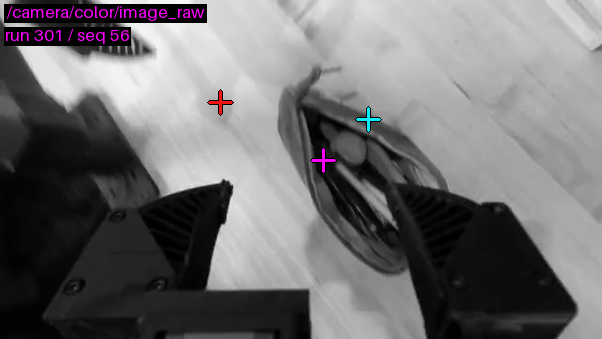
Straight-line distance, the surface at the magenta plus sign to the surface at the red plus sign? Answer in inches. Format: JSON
{"answer_in": 7.0}

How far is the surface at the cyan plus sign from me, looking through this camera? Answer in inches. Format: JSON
{"answer_in": 13.8}

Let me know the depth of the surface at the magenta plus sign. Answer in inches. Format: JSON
{"answer_in": 15.3}

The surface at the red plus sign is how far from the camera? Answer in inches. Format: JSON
{"answer_in": 18.6}

